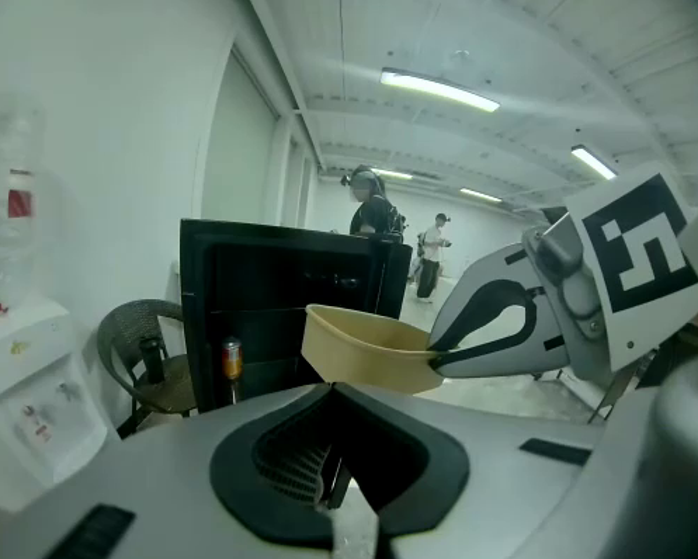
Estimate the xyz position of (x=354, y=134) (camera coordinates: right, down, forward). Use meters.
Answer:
(0.146, -2.564, 3.336)

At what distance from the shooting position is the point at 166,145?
718 millimetres

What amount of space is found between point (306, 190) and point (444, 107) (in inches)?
110.45

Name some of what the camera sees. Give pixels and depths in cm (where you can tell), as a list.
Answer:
- wicker chair [148,363]: 62.0 cm
- fridge [267,292]
- container [365,349]: 13.9 cm

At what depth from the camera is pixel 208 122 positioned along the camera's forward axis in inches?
38.49

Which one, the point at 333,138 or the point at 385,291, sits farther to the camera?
the point at 333,138

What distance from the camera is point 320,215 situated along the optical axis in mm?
4535

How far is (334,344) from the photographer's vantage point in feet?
0.481

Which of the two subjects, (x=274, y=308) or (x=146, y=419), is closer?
(x=274, y=308)

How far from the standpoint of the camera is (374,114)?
8.198 ft

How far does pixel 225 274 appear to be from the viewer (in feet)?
1.030

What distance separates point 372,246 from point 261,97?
261.9 centimetres

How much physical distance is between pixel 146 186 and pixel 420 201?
4.907m

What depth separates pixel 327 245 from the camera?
1.213 ft

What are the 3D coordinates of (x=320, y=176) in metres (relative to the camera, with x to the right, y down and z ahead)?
(-0.597, -2.333, 4.467)

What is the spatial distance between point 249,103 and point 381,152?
2.912 m

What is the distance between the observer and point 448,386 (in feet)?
5.196

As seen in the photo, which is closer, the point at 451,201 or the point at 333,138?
the point at 333,138
